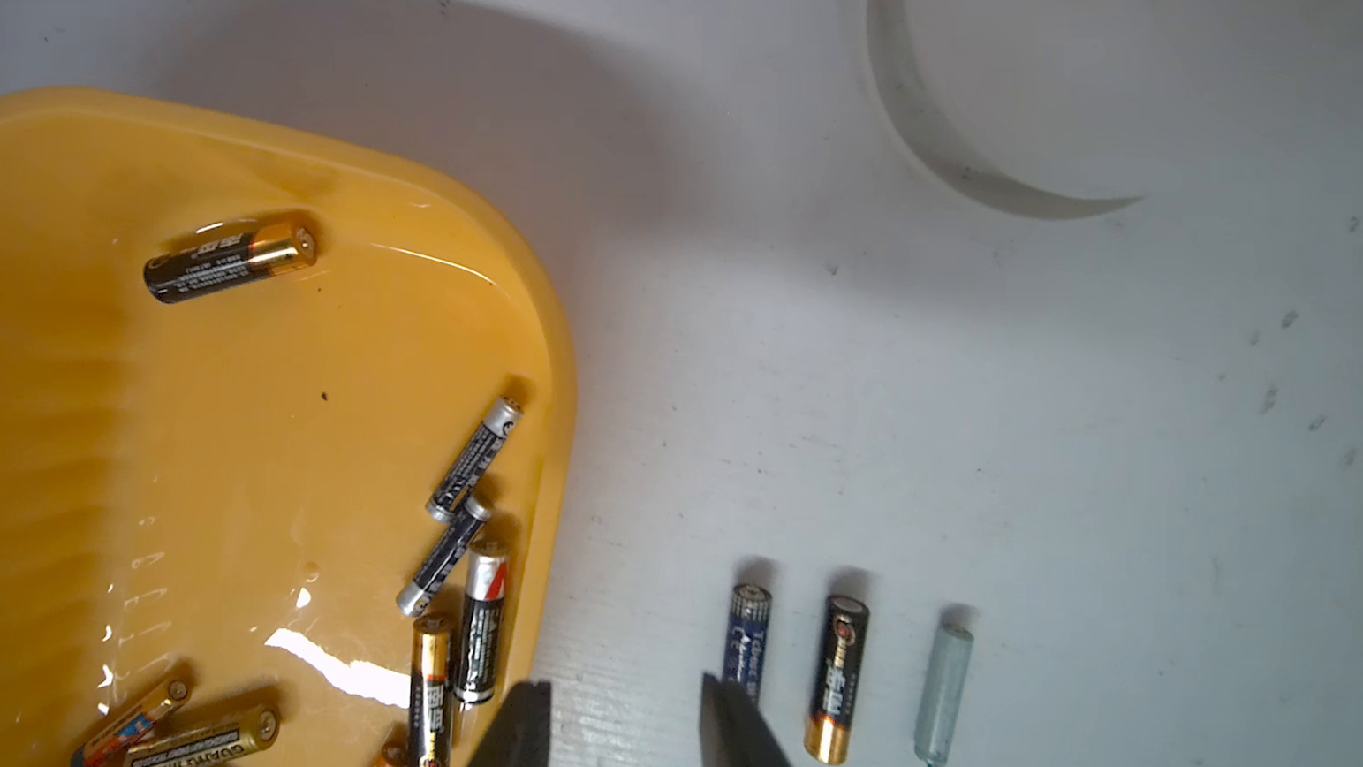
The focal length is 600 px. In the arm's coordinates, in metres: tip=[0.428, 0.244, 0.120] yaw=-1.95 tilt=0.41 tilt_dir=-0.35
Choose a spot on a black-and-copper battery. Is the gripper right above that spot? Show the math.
Black-and-copper battery: pixel (273, 250)
Going straight down, the gripper lands at: (622, 516)
Offset right in the image: about -0.107 m
Offset up in the image: about 0.080 m
Image right, in the arm's axes = (cos(yaw), sin(yaw)) = (cos(-1.95), sin(-1.95)) = (-0.370, -0.929)
Image up, in the arm's axes = (-sin(yaw), cos(yaw)) = (0.929, -0.370)
Move = offset right * image right + offset up * image up = -0.107 * (-0.370, -0.929) + 0.080 * (0.929, -0.370) = (0.114, 0.070) m
New position = tip + move = (0.428, 0.244) + (0.114, 0.070) = (0.542, 0.314) m
Length of the move = sqrt(0.114^2 + 0.070^2) = 0.134 m
Lined up (within 0.02 m)? 0.134 >= 0.02, so no
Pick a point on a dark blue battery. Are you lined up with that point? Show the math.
Dark blue battery: pixel (750, 600)
Going straight down, the gripper lands at: (622, 516)
Offset right in the image: about 0.042 m
Offset up in the image: about -0.022 m
Image right, in the arm's axes = (cos(yaw), sin(yaw)) = (cos(-1.95), sin(-1.95)) = (-0.370, -0.929)
Image up, in the arm's axes = (-sin(yaw), cos(yaw)) = (0.929, -0.370)
Move = offset right * image right + offset up * image up = 0.042 * (-0.370, -0.929) + (-0.022) * (0.929, -0.370) = (-0.036, -0.031) m
New position = tip + move = (0.428, 0.244) + (-0.036, -0.031) = (0.392, 0.213) m
Length of the move = sqrt((-0.036)^2 + (-0.031)^2) = 0.048 m
Lined up (within 0.02 m)? 0.048 >= 0.02, so no
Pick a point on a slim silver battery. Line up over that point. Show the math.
Slim silver battery: pixel (950, 658)
Going straight down, the gripper lands at: (622, 516)
Offset right in the image: about 0.110 m
Offset up in the image: about -0.042 m
Image right, in the arm's axes = (cos(yaw), sin(yaw)) = (cos(-1.95), sin(-1.95)) = (-0.370, -0.929)
Image up, in the arm's axes = (-sin(yaw), cos(yaw)) = (0.929, -0.370)
Move = offset right * image right + offset up * image up = 0.110 * (-0.370, -0.929) + (-0.042) * (0.929, -0.370) = (-0.080, -0.087) m
New position = tip + move = (0.428, 0.244) + (-0.080, -0.087) = (0.348, 0.157) m
Length of the move = sqrt((-0.080)^2 + (-0.087)^2) = 0.118 m
Lined up before the move (within 0.02 m)? 0.118 >= 0.02, so no
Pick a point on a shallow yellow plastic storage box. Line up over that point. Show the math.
Shallow yellow plastic storage box: pixel (137, 482)
Going straight down, the gripper lands at: (622, 516)
Offset right in the image: about -0.163 m
Offset up in the image: about 0.010 m
Image right, in the arm's axes = (cos(yaw), sin(yaw)) = (cos(-1.95), sin(-1.95)) = (-0.370, -0.929)
Image up, in the arm's axes = (-sin(yaw), cos(yaw)) = (0.929, -0.370)
Move = offset right * image right + offset up * image up = -0.163 * (-0.370, -0.929) + 0.010 * (0.929, -0.370) = (0.070, 0.148) m
New position = tip + move = (0.428, 0.244) + (0.070, 0.148) = (0.498, 0.392) m
Length of the move = sqrt(0.070^2 + 0.148^2) = 0.164 m
Lined up before the move (within 0.02 m)? 0.164 >= 0.02, so no
